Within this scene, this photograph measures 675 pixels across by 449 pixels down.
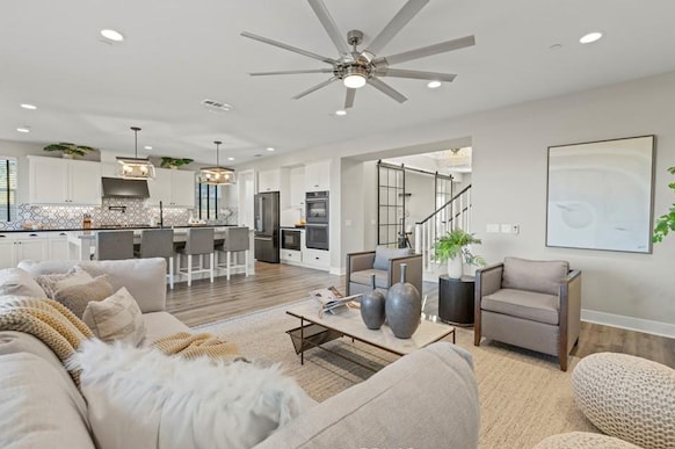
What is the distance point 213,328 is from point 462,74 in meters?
3.76

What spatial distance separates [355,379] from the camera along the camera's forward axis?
7.86ft

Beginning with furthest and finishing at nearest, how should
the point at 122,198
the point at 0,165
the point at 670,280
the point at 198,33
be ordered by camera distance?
the point at 122,198 > the point at 0,165 > the point at 670,280 > the point at 198,33

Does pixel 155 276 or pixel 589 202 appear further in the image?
pixel 589 202

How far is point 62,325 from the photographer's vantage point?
1213mm

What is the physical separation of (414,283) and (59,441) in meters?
3.59

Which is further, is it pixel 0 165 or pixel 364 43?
pixel 0 165

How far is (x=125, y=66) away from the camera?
3.10 m

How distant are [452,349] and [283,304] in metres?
3.61

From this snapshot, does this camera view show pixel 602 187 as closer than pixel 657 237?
No

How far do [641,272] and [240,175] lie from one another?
875 centimetres

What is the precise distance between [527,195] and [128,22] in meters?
4.48

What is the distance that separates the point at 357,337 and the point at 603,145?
3.51m

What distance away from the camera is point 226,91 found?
3711 millimetres

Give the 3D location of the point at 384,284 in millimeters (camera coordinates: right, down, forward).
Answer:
(567, 718, 3766)

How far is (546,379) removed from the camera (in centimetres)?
238

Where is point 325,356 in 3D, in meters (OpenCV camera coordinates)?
(-0.10, 1.16, 2.79)

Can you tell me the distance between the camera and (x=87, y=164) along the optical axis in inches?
277

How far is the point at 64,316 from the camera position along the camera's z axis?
1.39 m

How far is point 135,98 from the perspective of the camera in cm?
395

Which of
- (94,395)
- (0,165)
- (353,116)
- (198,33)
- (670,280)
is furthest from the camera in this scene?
(0,165)

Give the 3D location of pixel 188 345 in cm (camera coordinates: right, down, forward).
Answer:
(-82, 66, 178)

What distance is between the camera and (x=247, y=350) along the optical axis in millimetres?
2948
